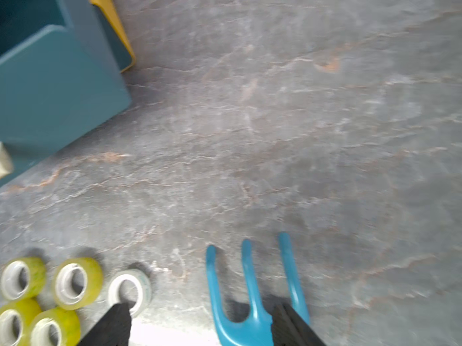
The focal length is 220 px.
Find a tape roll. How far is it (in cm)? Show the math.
Position in the image: (78, 277)
Endpoints: (53, 283), (102, 283)
Size in pixels = 102 - 53 = 49 px
Real size ≈ 4.8 cm
Distance = focal length · real size / size in pixels = 220 · 4.8 / 49 = 21.6 cm
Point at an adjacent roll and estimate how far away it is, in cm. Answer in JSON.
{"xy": [12, 320], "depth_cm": 23.7}
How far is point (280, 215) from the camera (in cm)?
20.1
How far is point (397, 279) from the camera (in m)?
0.17
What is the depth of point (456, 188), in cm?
17.6
